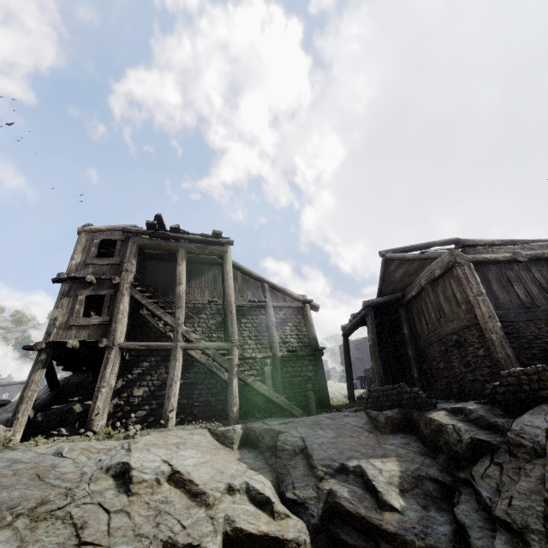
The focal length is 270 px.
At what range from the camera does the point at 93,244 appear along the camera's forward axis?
41.0 ft

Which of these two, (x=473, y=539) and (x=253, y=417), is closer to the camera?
(x=473, y=539)

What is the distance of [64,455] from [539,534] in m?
8.99

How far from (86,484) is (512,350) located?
12.3 m

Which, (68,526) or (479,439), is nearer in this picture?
(68,526)

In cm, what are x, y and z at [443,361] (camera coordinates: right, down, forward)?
(739, 382, 1191)

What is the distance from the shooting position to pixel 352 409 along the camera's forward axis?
11.7 metres

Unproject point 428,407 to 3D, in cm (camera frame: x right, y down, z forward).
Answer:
(474, 408, 840)

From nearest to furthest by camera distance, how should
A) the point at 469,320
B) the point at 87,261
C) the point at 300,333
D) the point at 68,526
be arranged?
1. the point at 68,526
2. the point at 469,320
3. the point at 87,261
4. the point at 300,333

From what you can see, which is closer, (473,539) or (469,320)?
(473,539)

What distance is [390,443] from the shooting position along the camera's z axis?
8094 mm

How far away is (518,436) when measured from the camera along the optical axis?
5.71 m

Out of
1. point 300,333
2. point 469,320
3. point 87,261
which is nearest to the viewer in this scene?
point 469,320

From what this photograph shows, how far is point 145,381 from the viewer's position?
40.3 ft

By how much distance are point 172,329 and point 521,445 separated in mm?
12221

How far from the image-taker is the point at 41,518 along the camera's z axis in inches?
190

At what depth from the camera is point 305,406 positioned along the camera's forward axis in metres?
13.9

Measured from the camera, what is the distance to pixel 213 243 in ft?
46.8

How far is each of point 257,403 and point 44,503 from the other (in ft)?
29.3

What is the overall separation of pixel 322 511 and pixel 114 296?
10644 millimetres

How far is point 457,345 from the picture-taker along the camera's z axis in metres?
11.1

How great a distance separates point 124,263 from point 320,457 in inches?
428

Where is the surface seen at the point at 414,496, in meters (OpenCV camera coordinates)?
(3.38, 5.33, 6.57)
